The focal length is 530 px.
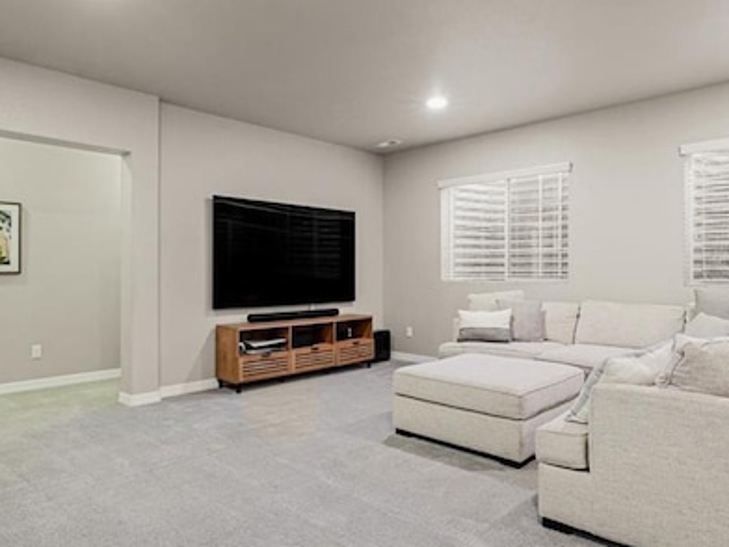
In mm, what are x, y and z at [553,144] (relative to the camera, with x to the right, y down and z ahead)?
(1941, -1319, 5441)

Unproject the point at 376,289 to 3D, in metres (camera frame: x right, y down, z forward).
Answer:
(0.17, 0.22, 7.00)

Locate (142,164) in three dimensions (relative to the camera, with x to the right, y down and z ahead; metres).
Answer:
(-1.94, -0.95, 4.68)

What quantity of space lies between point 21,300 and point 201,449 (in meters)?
3.05

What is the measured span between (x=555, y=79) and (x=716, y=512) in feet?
11.3

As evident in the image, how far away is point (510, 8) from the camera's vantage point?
3145mm

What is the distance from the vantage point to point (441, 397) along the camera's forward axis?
3.36 m

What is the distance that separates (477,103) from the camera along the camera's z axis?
4.89 m

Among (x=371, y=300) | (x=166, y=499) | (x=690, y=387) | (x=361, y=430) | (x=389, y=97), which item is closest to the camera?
(x=690, y=387)

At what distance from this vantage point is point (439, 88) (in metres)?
4.49

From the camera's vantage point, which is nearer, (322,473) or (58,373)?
(322,473)

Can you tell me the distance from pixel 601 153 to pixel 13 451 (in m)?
5.35

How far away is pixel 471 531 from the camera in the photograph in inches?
89.9

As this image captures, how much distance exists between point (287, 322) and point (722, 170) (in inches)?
164

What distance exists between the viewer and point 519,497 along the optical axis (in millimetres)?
2631

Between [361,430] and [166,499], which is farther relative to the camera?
[361,430]

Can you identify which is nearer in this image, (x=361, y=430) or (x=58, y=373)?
(x=361, y=430)

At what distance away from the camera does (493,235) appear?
6.00 metres

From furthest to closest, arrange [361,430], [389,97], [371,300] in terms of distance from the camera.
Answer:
[371,300] > [389,97] > [361,430]

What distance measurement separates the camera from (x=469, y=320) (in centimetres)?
514

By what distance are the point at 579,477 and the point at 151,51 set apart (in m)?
3.74

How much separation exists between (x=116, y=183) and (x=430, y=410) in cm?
447

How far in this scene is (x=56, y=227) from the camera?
5.45 meters
